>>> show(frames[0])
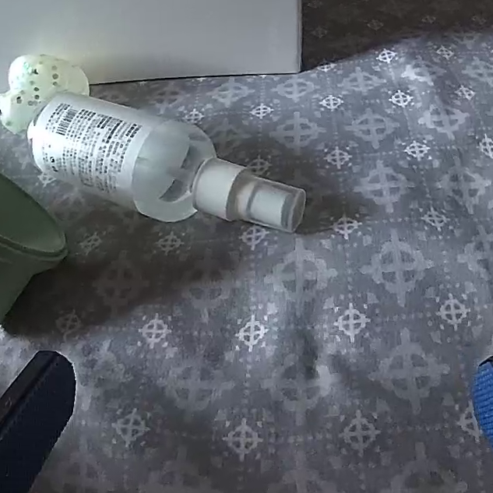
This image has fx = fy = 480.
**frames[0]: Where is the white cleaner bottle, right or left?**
left

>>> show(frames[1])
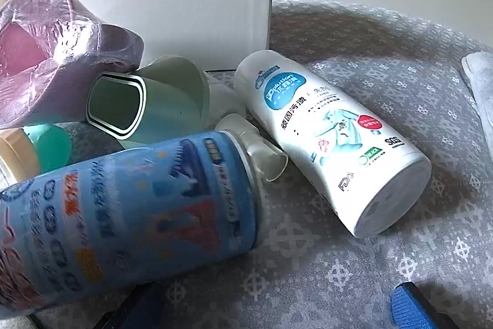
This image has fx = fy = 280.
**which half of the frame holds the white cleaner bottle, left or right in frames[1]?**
right

